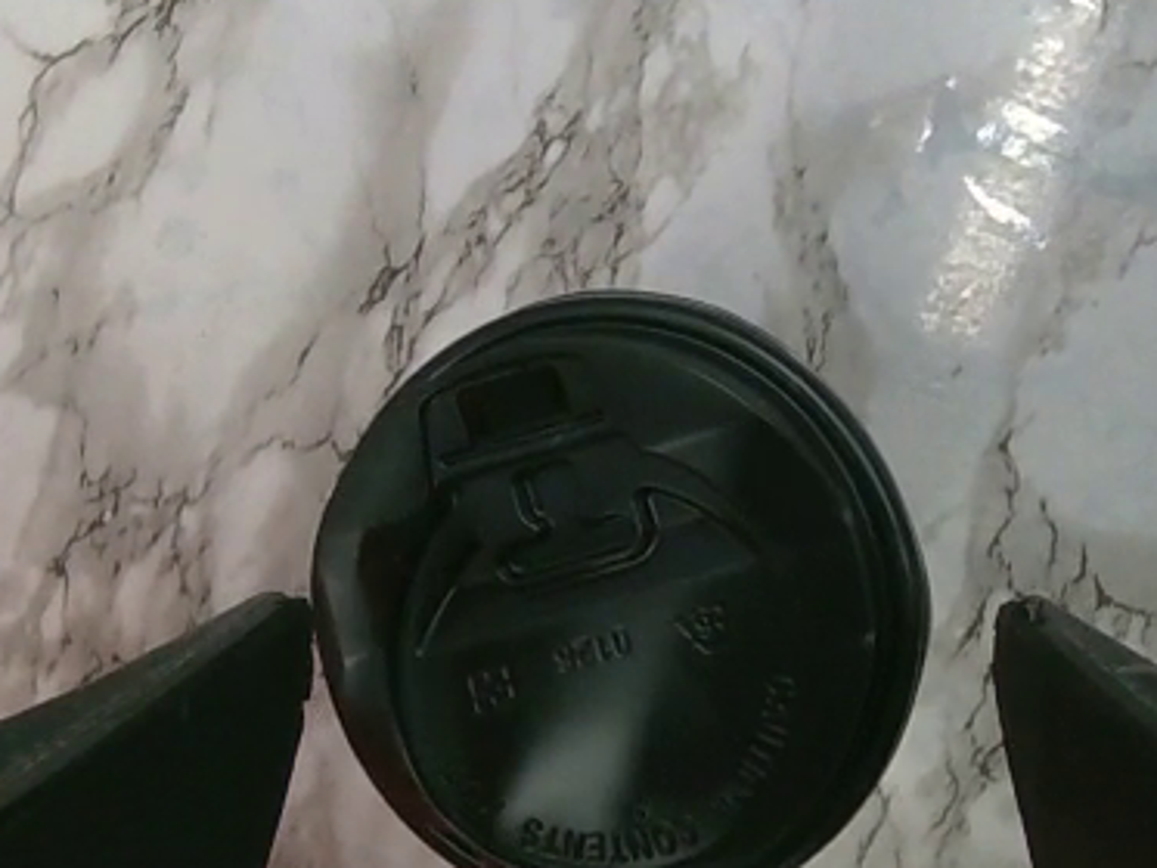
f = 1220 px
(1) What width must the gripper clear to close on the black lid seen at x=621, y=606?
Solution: 3.3 inches
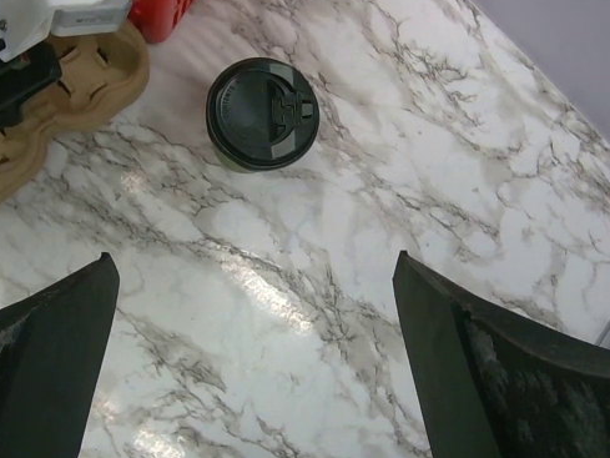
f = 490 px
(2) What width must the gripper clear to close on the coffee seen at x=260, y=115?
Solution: 3.4 inches
